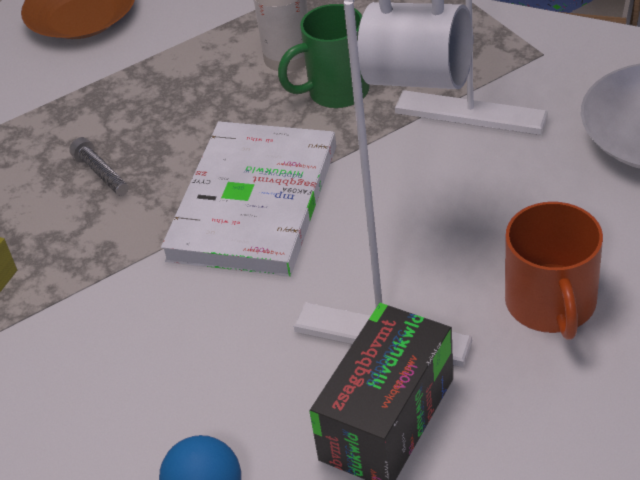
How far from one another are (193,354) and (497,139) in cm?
40.4

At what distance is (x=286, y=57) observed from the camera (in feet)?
4.220

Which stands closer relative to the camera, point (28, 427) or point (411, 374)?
point (411, 374)

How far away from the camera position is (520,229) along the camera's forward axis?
1094 millimetres

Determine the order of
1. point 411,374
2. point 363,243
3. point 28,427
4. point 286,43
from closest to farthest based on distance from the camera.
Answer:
point 411,374 < point 28,427 < point 363,243 < point 286,43

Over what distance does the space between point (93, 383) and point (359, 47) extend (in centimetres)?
38.8

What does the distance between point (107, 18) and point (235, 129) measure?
0.308m

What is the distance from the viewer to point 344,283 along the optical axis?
45.46 inches

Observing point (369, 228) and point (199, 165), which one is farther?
point (199, 165)

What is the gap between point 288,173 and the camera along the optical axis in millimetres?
1237

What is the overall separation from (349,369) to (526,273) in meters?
0.181

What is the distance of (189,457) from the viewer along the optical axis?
95.3 centimetres

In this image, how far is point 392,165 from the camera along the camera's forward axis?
4.145 feet

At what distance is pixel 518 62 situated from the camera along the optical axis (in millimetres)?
1358

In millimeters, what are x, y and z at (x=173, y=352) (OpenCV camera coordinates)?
(-135, 104, 1117)

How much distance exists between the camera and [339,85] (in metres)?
1.311

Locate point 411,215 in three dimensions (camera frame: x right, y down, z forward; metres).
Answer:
(0.091, -0.024, 1.209)

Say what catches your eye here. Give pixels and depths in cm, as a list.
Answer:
- mug (555, 247): 112.3 cm
- box (383, 394): 96.9 cm
